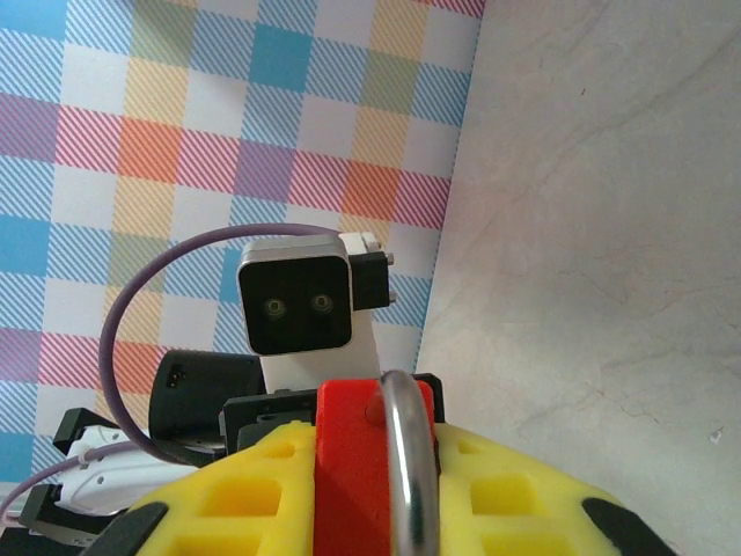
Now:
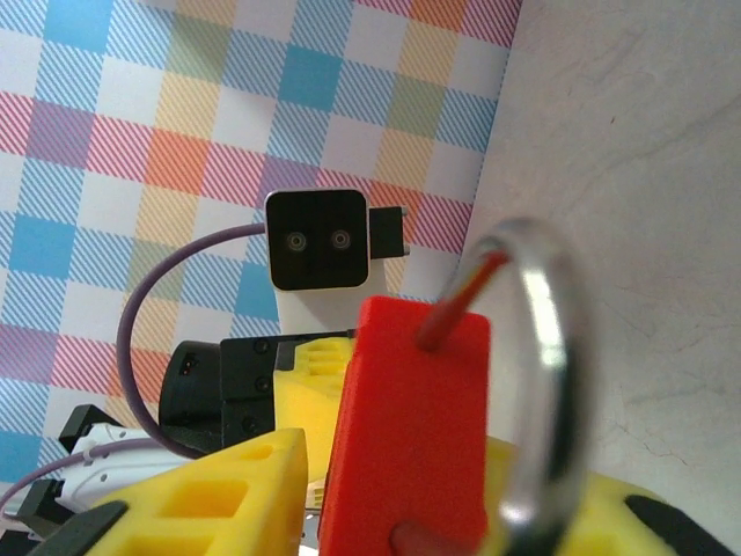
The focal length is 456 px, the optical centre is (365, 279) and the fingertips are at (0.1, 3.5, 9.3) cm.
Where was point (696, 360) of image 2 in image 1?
[666, 324]
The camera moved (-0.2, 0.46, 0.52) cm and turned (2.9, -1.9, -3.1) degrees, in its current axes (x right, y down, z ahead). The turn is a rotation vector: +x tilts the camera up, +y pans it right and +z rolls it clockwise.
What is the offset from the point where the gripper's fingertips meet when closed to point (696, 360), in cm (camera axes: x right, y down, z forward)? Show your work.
Same point in image 1: (666, 324)
Lens distortion: small
Without the rotation = (666, 324) rotated by (-2.9, 1.9, 3.1) degrees = (687, 366)
Parallax in x = 687 − 696 = -9 px, too small to triangulate
Depth ≈ 27.1 cm
Right of the camera ≈ 19.9 cm
Down from the camera ≈ 4.9 cm
Offset = (right, down, depth) − fingertips = (19.9, 4.9, 27.1) − (0.1, 3.5, 9.3) = (19.8, 1.4, 17.8) cm
If I closed now, would that point be between the fingertips? no
